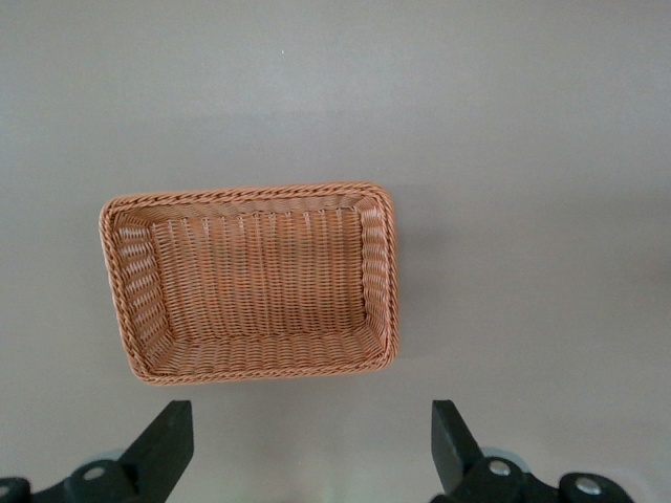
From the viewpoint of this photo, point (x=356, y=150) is 20.4in away.
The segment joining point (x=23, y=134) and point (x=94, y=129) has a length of 3.4in.
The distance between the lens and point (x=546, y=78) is 19.9in.
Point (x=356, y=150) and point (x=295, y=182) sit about 3.5in from each other.
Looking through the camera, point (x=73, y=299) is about 21.6in away.
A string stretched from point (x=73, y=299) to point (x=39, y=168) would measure 6.9in.
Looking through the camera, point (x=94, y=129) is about 19.6in away.
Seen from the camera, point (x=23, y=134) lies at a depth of 19.5in.
